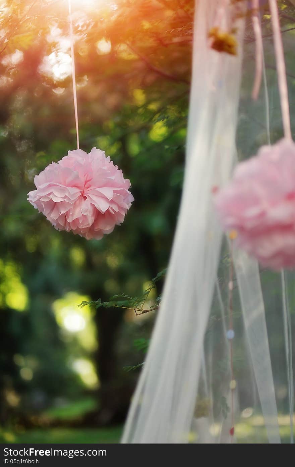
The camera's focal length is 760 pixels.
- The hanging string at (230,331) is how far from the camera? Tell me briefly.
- Maybe 2.01 m.
